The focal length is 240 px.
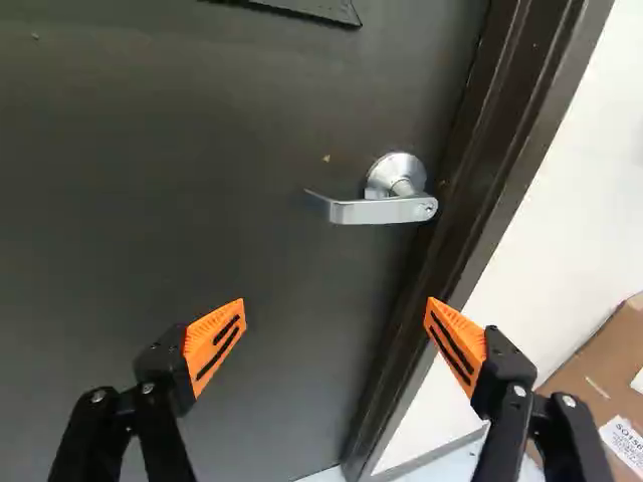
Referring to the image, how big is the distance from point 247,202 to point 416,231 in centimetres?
24.5

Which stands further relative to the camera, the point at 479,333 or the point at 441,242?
the point at 441,242

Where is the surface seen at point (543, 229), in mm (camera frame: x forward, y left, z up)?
(342, -303, 30)

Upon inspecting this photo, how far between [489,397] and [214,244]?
277mm

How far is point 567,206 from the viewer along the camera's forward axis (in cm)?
33.3

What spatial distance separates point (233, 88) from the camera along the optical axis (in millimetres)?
210

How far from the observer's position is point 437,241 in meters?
0.338

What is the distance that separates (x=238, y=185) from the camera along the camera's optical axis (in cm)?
25.2

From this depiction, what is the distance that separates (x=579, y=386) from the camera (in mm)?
766

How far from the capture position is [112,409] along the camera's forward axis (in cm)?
9.9

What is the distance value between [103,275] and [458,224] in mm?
415

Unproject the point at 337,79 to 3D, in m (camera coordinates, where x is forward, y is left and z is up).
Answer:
(0.231, -0.006, 0.164)

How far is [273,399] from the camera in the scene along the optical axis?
47.6 cm

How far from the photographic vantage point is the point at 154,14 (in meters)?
0.172

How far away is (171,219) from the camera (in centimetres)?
24.9

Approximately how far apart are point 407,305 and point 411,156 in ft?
0.781

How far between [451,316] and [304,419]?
0.561 meters

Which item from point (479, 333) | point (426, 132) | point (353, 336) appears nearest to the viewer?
point (479, 333)

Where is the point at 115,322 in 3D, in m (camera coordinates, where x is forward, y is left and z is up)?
(0.287, 0.261, -0.087)

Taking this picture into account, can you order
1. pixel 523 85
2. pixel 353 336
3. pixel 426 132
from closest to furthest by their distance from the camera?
1. pixel 523 85
2. pixel 426 132
3. pixel 353 336

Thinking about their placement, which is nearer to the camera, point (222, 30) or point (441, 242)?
point (222, 30)

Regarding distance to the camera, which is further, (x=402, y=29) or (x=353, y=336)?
(x=353, y=336)

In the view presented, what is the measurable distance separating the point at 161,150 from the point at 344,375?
1.653 ft
